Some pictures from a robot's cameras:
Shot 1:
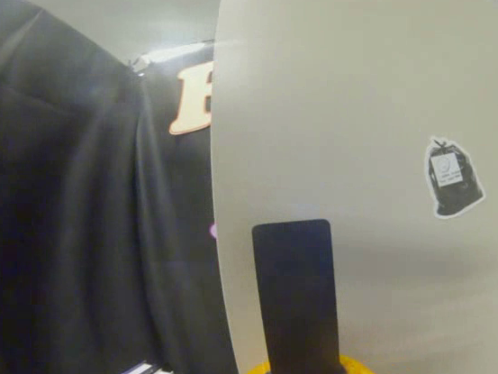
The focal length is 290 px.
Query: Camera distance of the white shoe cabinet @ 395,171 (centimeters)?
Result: 15.2 cm
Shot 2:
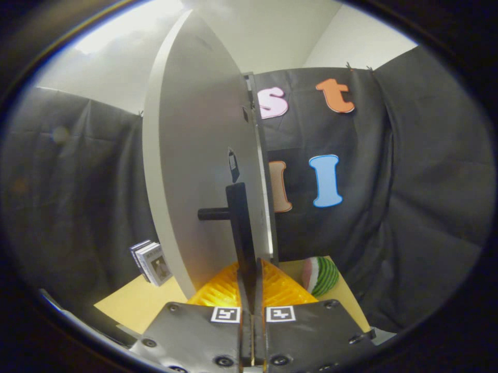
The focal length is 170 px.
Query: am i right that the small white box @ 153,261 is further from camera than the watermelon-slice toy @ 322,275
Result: Yes
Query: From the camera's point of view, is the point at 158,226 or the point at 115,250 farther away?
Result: The point at 115,250
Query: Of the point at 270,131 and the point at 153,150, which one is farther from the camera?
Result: The point at 270,131
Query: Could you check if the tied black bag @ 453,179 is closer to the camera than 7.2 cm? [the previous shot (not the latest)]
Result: No
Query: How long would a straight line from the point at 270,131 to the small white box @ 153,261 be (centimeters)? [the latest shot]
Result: 68.2 cm
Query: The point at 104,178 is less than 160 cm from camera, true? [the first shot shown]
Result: Yes
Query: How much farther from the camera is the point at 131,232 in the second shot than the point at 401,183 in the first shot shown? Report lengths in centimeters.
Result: 56.3 cm
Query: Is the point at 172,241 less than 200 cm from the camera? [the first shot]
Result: Yes
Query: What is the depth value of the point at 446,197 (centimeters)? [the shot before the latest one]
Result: 14.3 cm
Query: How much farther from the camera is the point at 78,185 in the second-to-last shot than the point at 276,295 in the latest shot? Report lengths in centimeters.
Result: 53.0 cm
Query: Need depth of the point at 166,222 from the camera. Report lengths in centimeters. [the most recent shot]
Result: 8.8 cm
